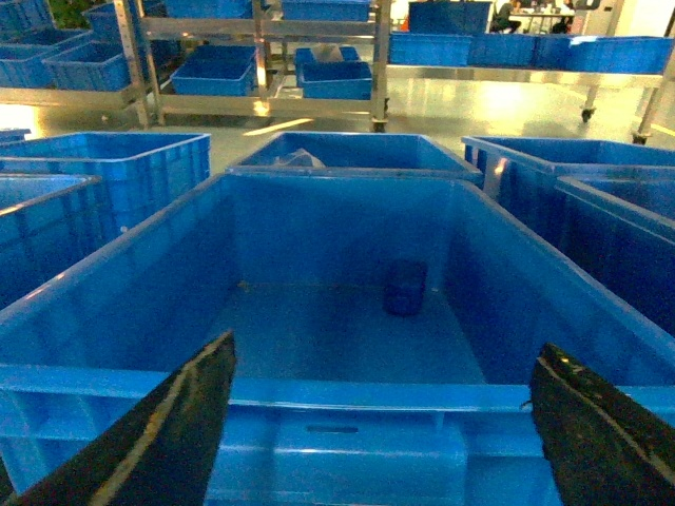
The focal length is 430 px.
How far off is point (473, 459) from point (459, 194)?
A) 22 cm B) 12 cm C) 7 cm D) 39 cm
Answer:
D
How far back from the lens is point (653, 155)?
A) 83 cm B) 58 cm
Answer:
A
At what distance from the camera does point (150, 253) appear?
A) 69 cm B) 141 cm C) 33 cm
Answer:
C
What is the depth value of point (459, 194)?
A) 151 cm B) 74 cm C) 106 cm D) 52 cm
Answer:
D
What depth would a depth sensor at the camera report for point (473, 459)?
A) 18 cm B) 12 cm
Answer:
A
